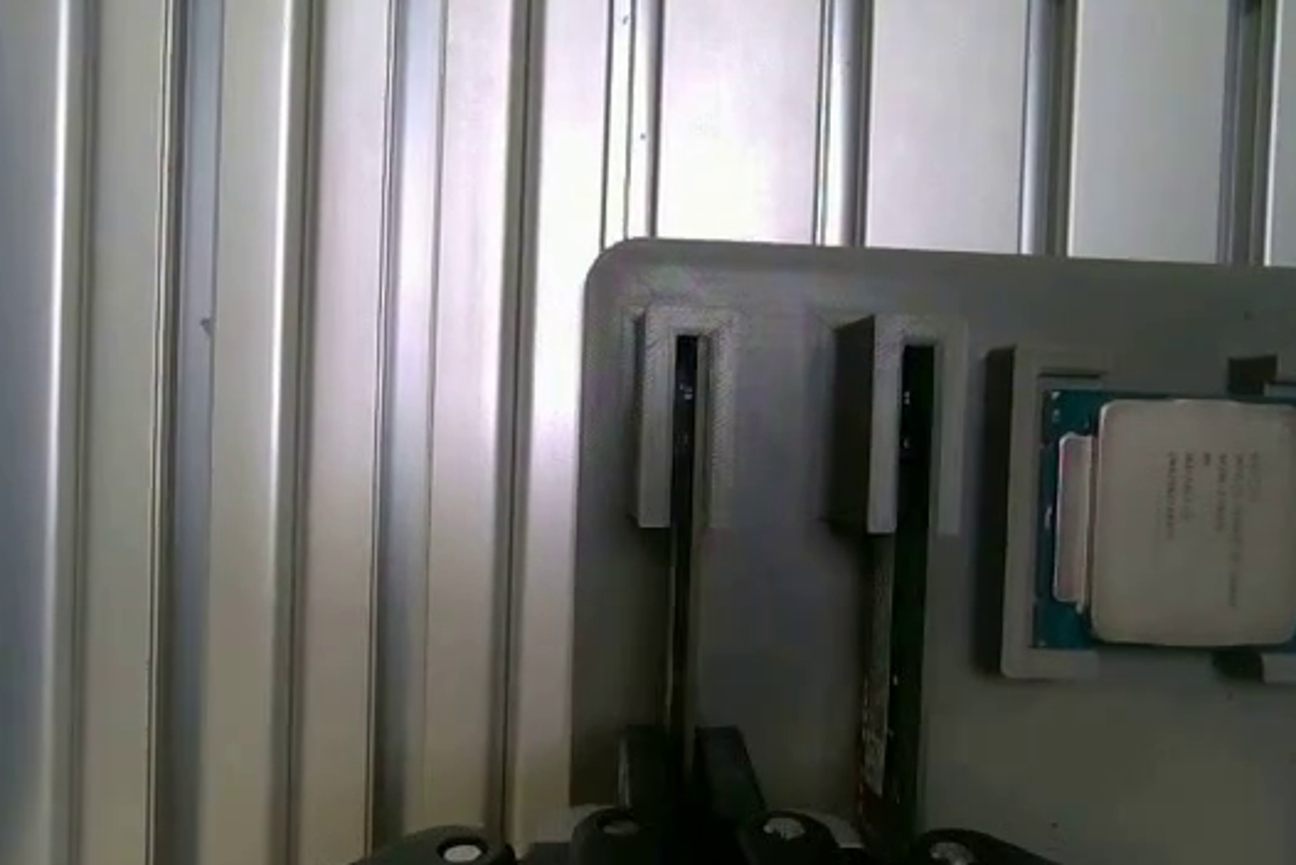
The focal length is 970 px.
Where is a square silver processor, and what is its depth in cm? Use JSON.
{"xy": [1193, 518], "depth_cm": 16.3}
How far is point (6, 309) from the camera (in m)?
0.176
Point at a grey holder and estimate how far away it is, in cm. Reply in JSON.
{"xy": [784, 674], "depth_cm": 17.4}
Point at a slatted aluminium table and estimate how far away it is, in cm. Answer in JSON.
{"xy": [316, 474], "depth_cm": 17.9}
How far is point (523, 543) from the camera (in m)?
0.180
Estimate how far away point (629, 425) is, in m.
0.171
